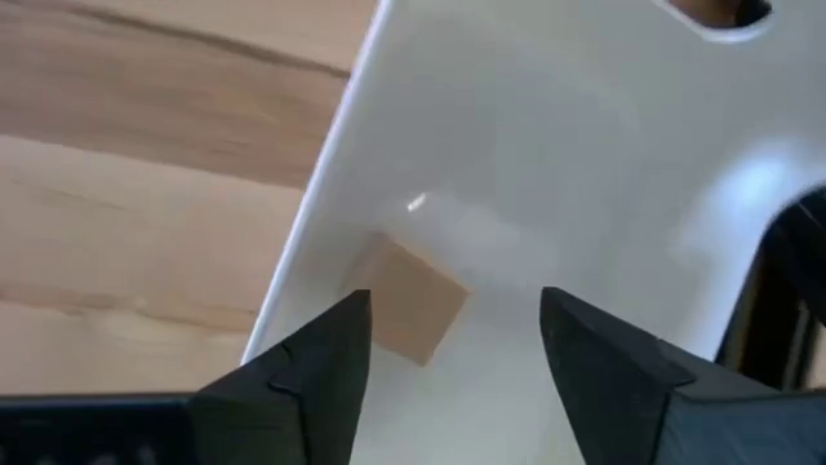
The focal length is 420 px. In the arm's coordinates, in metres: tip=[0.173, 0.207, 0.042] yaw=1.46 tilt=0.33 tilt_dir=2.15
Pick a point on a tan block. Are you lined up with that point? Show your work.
Tan block: pixel (417, 296)
Where the gripper would land: (413, 262)
Gap right in the image ≈ 0.000 m
Gap up in the image ≈ -0.013 m
Image right, in the arm's axes = (cos(yaw), sin(yaw)) = (cos(1.46), sin(1.46)) = (0.111, 0.994)
Image up, in the arm's axes = (-sin(yaw), cos(yaw)) = (-0.994, 0.111)
Move = gap right × image right + gap up × image up = 0.000 × (0.111, 0.994) + (-0.013) × (-0.994, 0.111) = (0.013, -0.001) m
Goal = tip + move = (0.173, 0.207) + (0.013, -0.001) = (0.186, 0.206) m
Length of the move = √(0.013² + (-0.001)²) = 0.013 m
Lined up (within 0.02 m)? 0.013 < 0.02, so yes
